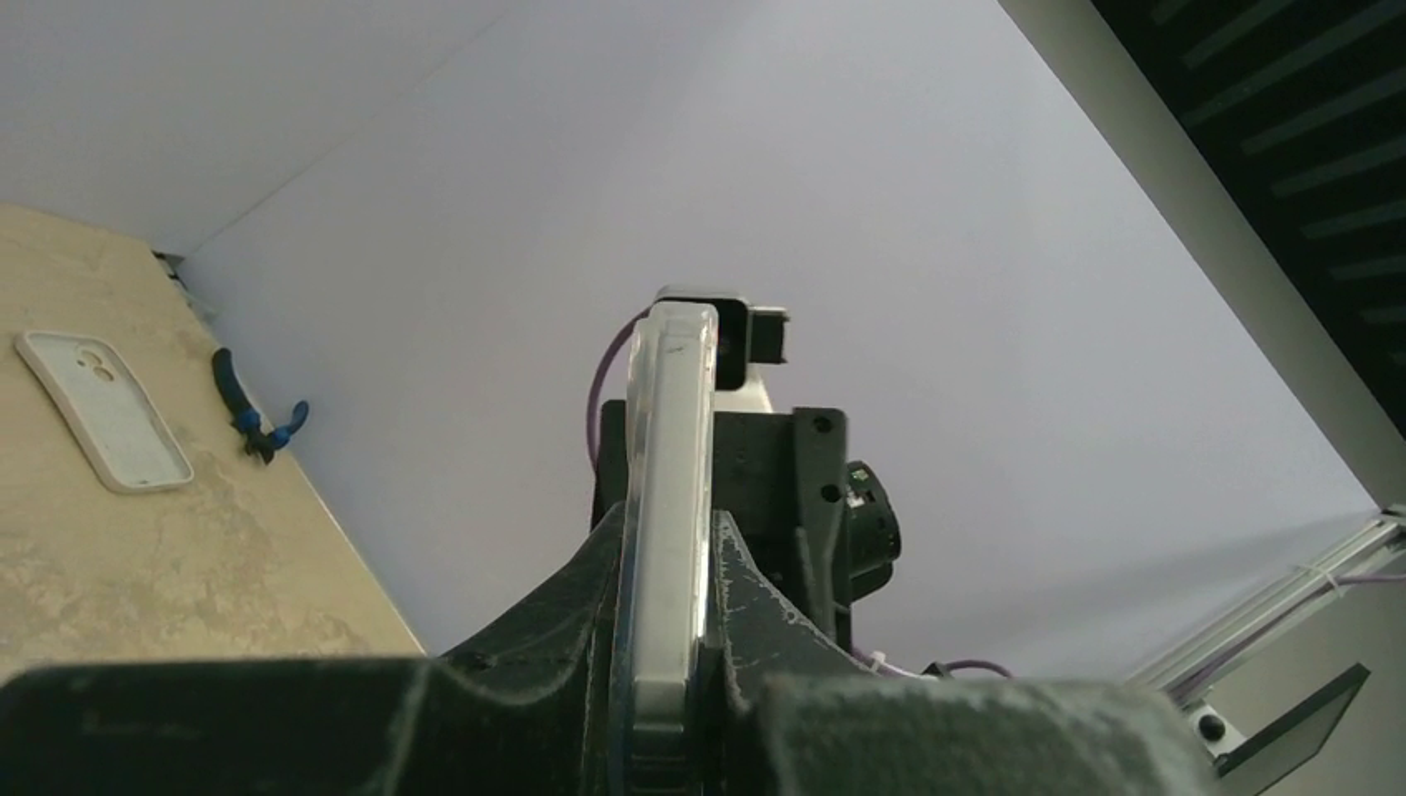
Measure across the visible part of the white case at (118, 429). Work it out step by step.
Physical size ≈ 15.5 cm
Opposite edges: (57, 334), (157, 489)
Size in the image = √((157 − 57)² + (489 − 334)²) = 184 px
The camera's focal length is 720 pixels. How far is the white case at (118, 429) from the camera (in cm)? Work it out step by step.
Depth = focal length × physical size / size in the image = 720 × 15.5 / 184 = 60.7 cm
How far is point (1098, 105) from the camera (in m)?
2.49
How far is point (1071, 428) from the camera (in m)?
0.78
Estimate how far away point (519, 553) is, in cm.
81.7
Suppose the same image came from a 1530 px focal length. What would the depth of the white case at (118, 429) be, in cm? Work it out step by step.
Depth = focal length × physical size / size in the image = 1530 × 15.5 / 184 = 128.9 cm
